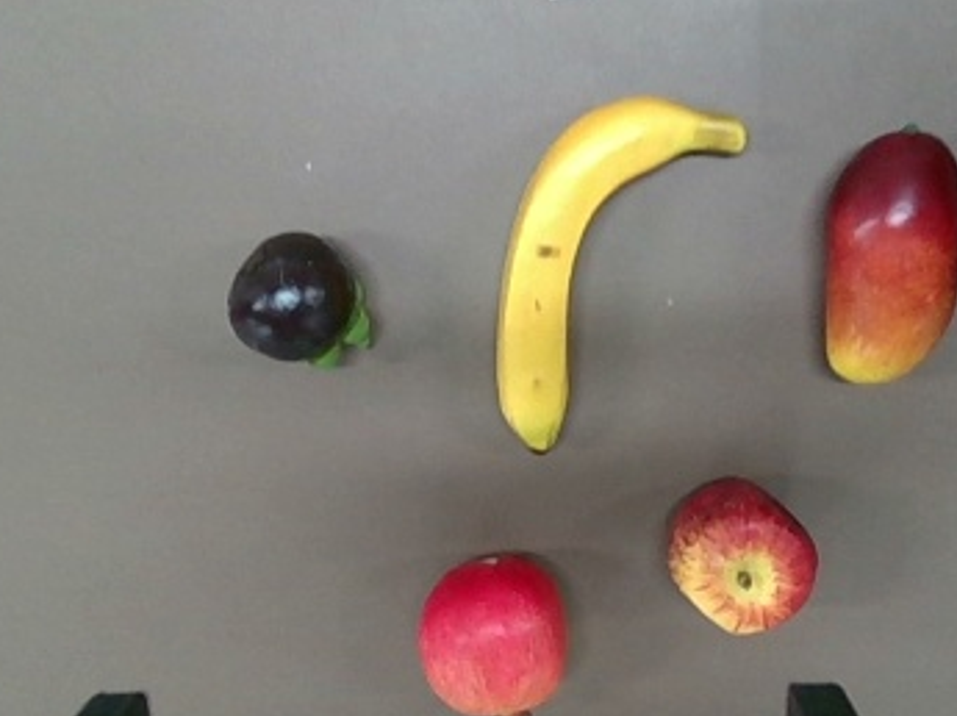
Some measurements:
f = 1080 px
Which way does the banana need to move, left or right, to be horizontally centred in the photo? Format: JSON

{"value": "left"}

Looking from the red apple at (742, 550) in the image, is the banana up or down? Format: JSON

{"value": "up"}

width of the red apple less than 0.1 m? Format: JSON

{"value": true}

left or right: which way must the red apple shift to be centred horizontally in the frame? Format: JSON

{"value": "left"}

